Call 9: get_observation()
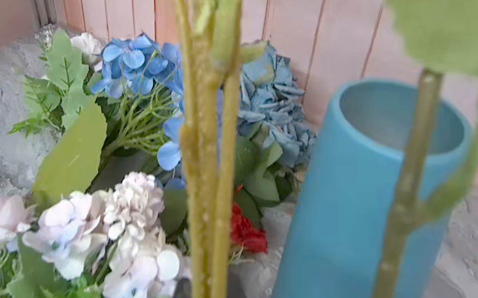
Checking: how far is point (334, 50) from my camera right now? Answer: 51.0 centimetres.
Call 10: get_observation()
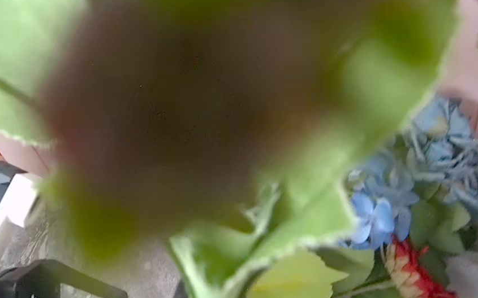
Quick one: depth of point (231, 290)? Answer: 7.6 centimetres.
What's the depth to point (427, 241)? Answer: 42.9 centimetres.
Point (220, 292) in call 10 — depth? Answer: 7.5 centimetres.
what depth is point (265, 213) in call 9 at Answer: 43.4 centimetres.
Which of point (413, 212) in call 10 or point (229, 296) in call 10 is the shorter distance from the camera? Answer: Point (229, 296) in call 10.
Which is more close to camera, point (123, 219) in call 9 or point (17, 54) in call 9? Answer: Point (123, 219) in call 9.
